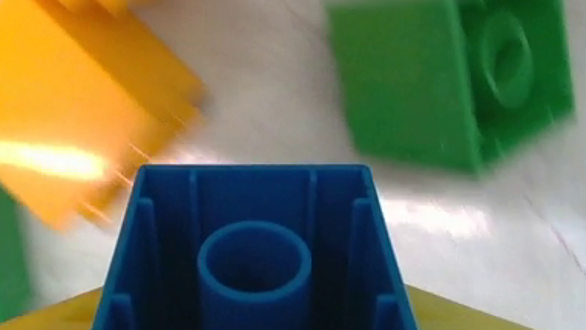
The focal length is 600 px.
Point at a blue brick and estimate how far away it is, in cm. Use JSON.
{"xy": [255, 327], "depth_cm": 7.1}
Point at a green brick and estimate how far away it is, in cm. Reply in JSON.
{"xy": [453, 68], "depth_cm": 9.3}
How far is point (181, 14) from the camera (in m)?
0.131
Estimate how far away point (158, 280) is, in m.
0.086
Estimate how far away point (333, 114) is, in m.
0.130
